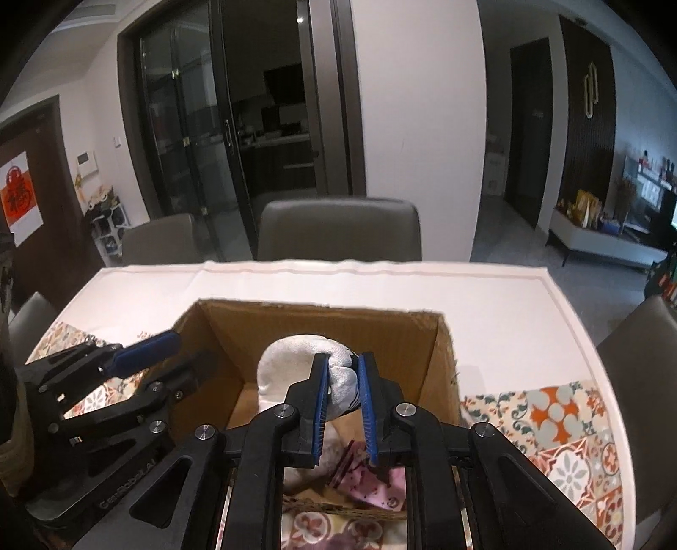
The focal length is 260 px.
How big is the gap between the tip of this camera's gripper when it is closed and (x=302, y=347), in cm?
2.4

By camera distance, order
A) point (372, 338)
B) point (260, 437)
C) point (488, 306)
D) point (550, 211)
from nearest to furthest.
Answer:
point (260, 437)
point (372, 338)
point (488, 306)
point (550, 211)

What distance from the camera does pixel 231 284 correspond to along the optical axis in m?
0.51

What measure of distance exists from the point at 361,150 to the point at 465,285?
93.2 centimetres

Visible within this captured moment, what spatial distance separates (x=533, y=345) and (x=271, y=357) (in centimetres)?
38.1

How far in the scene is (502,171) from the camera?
101.80 inches

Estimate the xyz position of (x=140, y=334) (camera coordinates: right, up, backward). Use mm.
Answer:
(-412, -87, -410)

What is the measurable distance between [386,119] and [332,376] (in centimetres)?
120.9

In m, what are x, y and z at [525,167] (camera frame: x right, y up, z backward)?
(2.040, 1.378, -2.130)

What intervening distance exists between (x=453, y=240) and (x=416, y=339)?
4.166 feet

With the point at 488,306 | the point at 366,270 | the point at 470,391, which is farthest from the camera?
the point at 366,270

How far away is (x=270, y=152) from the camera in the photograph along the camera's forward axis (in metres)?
2.87

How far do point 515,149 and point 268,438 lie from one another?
3.52 m

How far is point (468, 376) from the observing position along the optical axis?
30.1cm

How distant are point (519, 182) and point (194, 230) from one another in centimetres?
320.3

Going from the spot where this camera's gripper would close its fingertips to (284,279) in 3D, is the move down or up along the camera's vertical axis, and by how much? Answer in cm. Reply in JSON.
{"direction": "up", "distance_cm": 6.0}

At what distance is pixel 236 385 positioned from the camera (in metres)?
0.29

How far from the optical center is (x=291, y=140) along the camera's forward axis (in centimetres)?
274.8

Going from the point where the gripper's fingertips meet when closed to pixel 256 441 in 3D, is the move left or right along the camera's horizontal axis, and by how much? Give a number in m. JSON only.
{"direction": "left", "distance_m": 0.026}

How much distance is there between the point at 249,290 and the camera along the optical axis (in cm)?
49.2

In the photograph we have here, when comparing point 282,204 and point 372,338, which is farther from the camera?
point 282,204

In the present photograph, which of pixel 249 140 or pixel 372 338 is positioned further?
pixel 249 140

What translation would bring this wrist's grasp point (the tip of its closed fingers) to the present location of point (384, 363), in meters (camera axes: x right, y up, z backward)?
(0.038, -0.031, -0.105)

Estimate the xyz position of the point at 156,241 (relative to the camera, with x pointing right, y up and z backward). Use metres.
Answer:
(-0.561, 0.152, -0.632)

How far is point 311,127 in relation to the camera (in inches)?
50.19

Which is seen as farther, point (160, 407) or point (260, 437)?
point (160, 407)

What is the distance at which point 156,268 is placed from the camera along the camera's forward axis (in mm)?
617
